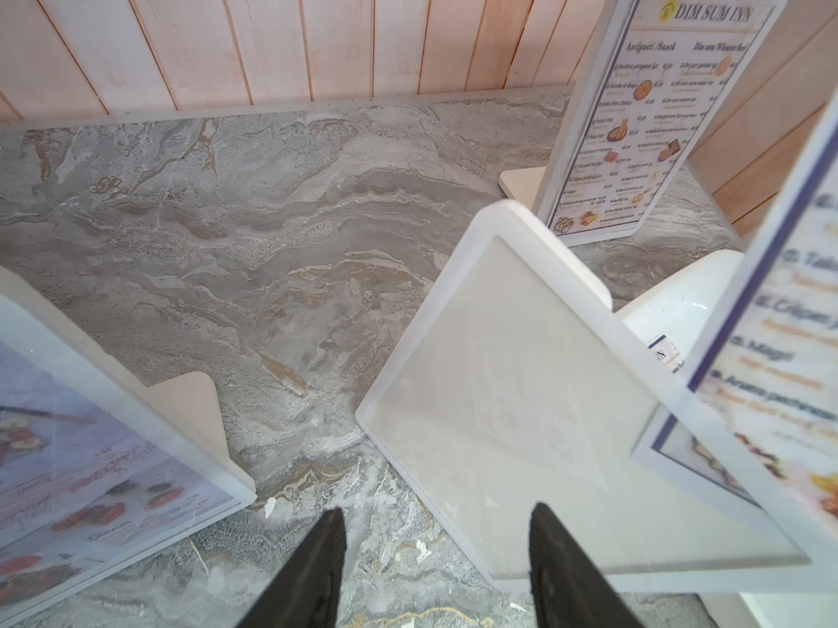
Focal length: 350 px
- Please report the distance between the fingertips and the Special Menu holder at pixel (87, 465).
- I'd put it at 5.9 inches.
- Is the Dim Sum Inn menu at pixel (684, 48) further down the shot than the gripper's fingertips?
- No.
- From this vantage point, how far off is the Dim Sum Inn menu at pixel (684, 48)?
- Close to 10.4 inches.
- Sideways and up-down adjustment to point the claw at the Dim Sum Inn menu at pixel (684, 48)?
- Needs 7.3 inches right and 5.5 inches up to point at the Dim Sum Inn menu at pixel (684, 48).
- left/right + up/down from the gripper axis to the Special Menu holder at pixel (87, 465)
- The alignment correction needed for the Special Menu holder at pixel (87, 465) in the tool frame is 5.6 inches left and 1.0 inches down.
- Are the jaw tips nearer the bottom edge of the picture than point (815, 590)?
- No.
